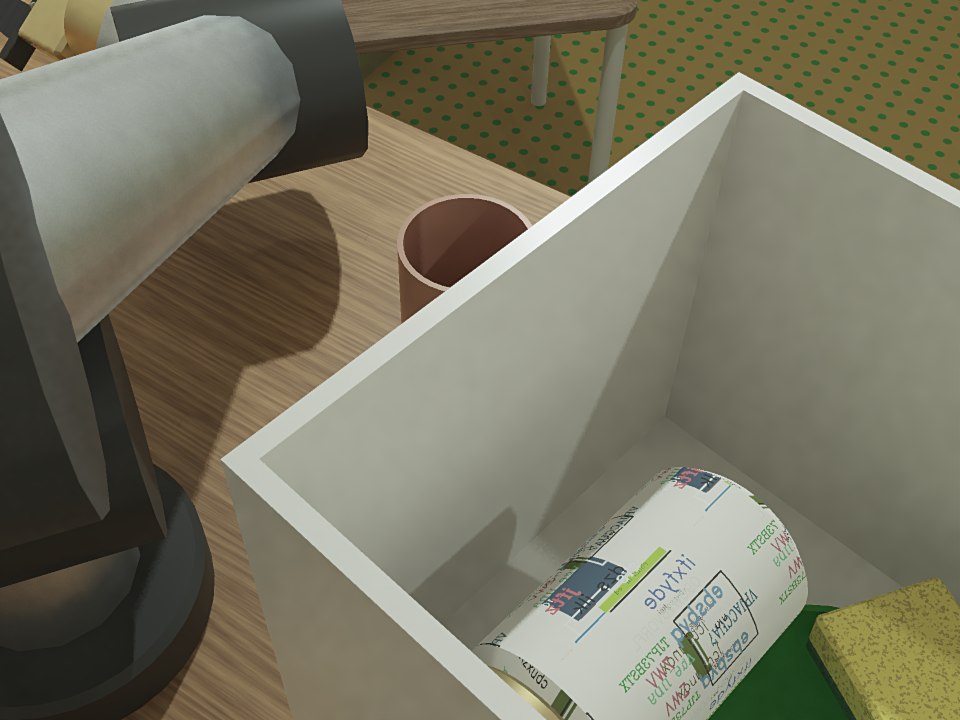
which is nearer, the point at (432, 2) or the point at (505, 423)
the point at (505, 423)
What's the camera depth reading for the point at (581, 414)?
52.3 cm
Where along the depth axis is the point at (687, 281), counting from the camera?
52.8 cm
